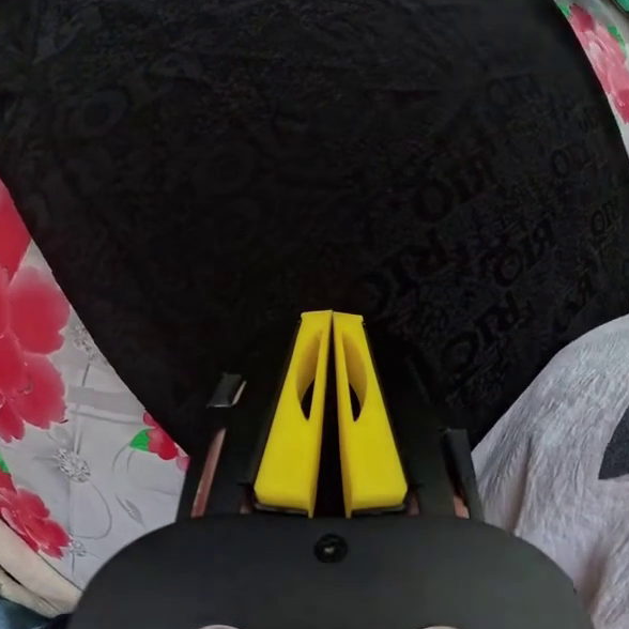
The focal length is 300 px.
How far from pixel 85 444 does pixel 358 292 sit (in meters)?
0.210

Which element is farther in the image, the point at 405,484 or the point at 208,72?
the point at 208,72

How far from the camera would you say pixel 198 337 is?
151 mm

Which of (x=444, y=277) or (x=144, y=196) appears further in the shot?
(x=444, y=277)

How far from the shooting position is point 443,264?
0.168 m

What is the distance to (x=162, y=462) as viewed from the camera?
0.172 metres

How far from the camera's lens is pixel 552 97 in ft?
0.538

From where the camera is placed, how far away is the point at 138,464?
170 millimetres

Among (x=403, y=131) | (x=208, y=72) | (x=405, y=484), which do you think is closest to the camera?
(x=405, y=484)

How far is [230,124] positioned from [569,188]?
0.843 feet

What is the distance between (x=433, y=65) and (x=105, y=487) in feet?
1.220

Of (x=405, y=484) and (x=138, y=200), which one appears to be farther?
(x=138, y=200)

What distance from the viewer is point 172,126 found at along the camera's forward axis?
0.427 ft

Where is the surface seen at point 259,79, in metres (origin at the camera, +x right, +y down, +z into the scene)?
(-0.033, -0.128, 0.135)

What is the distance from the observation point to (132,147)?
0.418 feet

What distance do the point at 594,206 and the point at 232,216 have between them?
29.8 centimetres

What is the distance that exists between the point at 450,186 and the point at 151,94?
181 mm

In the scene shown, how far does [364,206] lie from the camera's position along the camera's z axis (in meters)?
0.156

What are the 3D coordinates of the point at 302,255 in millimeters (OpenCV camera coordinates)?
(-7, -31, 155)

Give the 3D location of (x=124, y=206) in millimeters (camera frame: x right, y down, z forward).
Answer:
(-99, -55, 133)

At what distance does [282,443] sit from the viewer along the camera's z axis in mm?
72

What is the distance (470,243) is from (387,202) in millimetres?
61

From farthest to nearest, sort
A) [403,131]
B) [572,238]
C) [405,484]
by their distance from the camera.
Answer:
[572,238], [403,131], [405,484]
